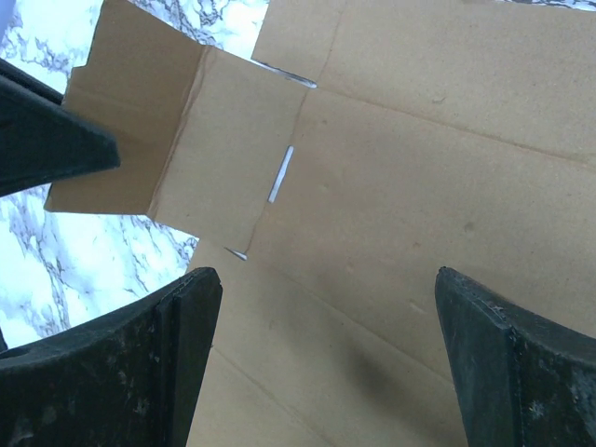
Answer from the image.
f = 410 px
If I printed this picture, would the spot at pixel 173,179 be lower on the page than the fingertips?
no
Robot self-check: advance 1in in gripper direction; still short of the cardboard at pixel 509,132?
yes
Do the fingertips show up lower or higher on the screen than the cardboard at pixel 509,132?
lower
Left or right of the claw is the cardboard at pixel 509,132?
right
